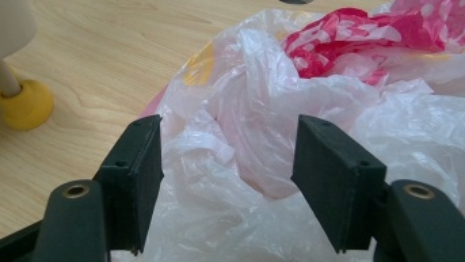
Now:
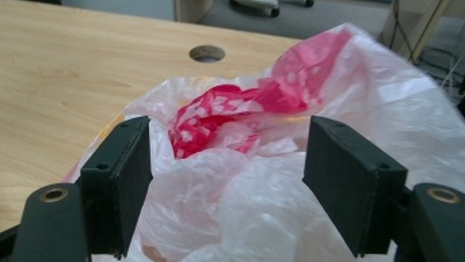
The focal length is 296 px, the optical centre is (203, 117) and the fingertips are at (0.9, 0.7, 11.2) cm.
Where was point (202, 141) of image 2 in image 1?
[318, 71]
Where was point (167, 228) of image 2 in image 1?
[279, 158]
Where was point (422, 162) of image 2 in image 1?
out of view
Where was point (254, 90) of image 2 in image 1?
[386, 17]
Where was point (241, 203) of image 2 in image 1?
[385, 135]
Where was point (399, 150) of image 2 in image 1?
out of view
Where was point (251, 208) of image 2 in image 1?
[399, 143]
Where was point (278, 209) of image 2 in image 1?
[437, 148]
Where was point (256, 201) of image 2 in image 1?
[408, 135]
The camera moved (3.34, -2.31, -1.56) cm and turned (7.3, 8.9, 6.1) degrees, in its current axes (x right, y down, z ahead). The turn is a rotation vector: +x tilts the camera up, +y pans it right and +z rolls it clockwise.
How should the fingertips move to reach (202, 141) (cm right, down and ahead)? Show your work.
Same point in image 1: (318, 71)
Lens distortion: small
With the camera's turn undone = (318, 71) rotated by (-7.3, -8.9, -6.1) degrees = (263, 101)
Shift in x = 263 - 202 = 61 px
Pixels from centre = 263 - 203 = 60 px
Depth = (focal length * move right - pixels from centre * move ahead) / shift = (296 * 3.34 - 60 * (-1.56)) / 61 = (988.64 - (-93.6)) / 61 = 1082.24 / 61 = 17.7 cm
Right of the camera = (x - centre x) * depth / focal length = (202 - 203) * 17.7 / 296 = -0.1 cm
Down from the camera = (y - centre y) * depth / focal length = (141 - 117) * 17.7 / 296 = 1.4 cm
From the fingertips = (right, down, depth) - fingertips = (-0.1, 1.4, 17.7) - (0.9, 0.7, 11.2) = (-1.0, 0.7, 6.5) cm
If I closed now, would that point be between the fingertips? no
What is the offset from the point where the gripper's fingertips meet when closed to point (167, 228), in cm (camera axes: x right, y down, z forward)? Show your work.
Same point in image 1: (279, 158)
Lens distortion: small
With the camera's turn undone = (279, 158) rotated by (-7.3, -8.9, -6.1) degrees = (239, 190)
Shift in x = 239 - 167 = 72 px
Pixels from centre = 239 - 203 = 36 px
Depth = (focal length * move right - pixels from centre * move ahead) / shift = (296 * 3.34 - 36 * (-1.56)) / 72 = (988.64 - (-56.16)) / 72 = 1044.8 / 72 = 14.5 cm
Right of the camera = (x - centre x) * depth / focal length = (167 - 203) * 14.5 / 296 = -1.8 cm
Down from the camera = (y - centre y) * depth / focal length = (228 - 117) * 14.5 / 296 = 5.4 cm
From the fingertips = (right, down, depth) - fingertips = (-1.8, 5.4, 14.5) - (0.9, 0.7, 11.2) = (-2.7, 4.7, 3.3) cm
If I closed now, would that point be between the fingertips? no
